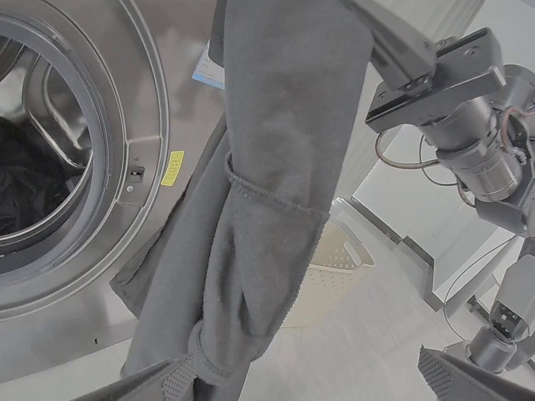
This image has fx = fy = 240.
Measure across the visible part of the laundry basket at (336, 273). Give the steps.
Real size ≈ 34.7 cm
Edge pixels: (316, 323), (353, 235)
Size in pixels = √((353 - 316)² + (323 - 235)²) = 95 px
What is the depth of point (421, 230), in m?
2.389
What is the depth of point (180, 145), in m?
0.277
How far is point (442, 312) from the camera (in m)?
1.664
